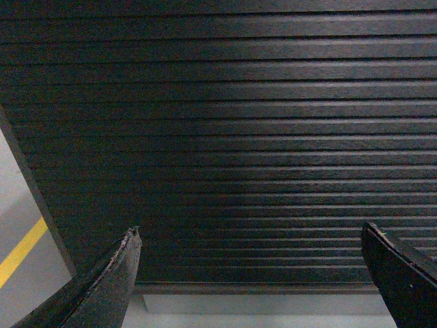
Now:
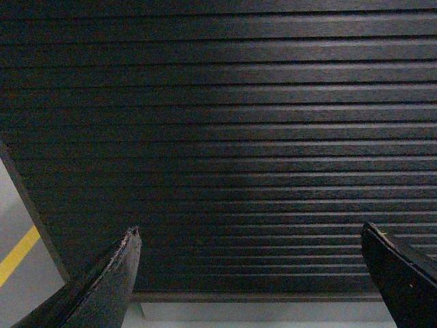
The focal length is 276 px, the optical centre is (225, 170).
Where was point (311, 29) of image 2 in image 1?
[308, 28]
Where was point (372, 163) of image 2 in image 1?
[368, 157]
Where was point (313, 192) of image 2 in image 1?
[311, 185]
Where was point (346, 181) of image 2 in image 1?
[343, 175]
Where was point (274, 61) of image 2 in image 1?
[274, 58]
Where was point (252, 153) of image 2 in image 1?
[253, 147]
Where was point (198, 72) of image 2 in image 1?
[201, 69]
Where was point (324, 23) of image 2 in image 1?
[321, 22]
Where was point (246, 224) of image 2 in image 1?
[246, 217]
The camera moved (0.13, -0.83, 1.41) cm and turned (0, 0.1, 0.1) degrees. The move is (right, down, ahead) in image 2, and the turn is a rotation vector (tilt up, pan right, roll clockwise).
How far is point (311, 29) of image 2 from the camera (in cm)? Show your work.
Same point in image 1: (308, 28)
Lens distortion: small
Without the rotation = (308, 28) rotated by (0, -0.1, -0.1) degrees = (307, 28)
Parallax in x = 307 - 311 = -4 px, too small to triangulate
Estimated depth ~ 27.6 cm
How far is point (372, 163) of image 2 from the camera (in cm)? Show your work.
Same point in image 1: (368, 157)
Lens distortion: small
Without the rotation = (368, 157) rotated by (0, -0.1, -0.1) degrees = (367, 157)
Parallax in y = 157 - 163 = -6 px, too small to triangulate
Estimated depth ~ 35.1 cm
